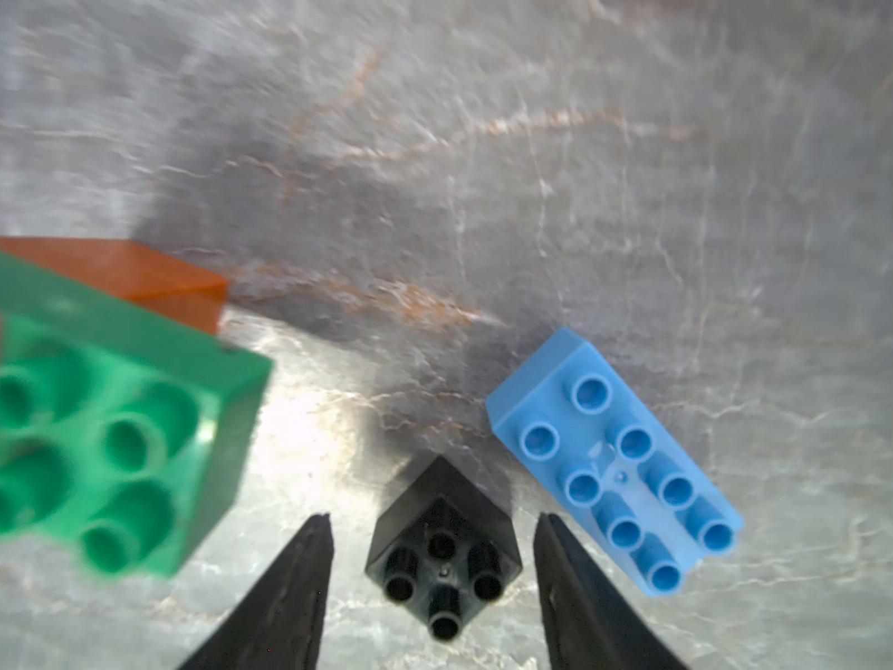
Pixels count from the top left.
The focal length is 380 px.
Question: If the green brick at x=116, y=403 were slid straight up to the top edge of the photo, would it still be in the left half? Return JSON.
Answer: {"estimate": "yes"}

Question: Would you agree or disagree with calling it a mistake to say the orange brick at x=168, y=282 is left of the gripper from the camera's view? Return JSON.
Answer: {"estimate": "disagree"}

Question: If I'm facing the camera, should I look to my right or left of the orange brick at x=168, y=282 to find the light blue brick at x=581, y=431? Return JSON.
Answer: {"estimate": "left"}

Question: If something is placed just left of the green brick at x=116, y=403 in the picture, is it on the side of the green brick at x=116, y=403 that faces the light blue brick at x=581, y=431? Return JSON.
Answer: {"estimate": "no"}

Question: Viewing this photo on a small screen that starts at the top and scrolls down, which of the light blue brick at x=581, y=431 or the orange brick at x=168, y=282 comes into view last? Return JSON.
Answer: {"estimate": "the light blue brick"}

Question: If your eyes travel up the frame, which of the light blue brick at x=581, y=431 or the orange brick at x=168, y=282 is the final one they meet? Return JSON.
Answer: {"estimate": "the orange brick"}

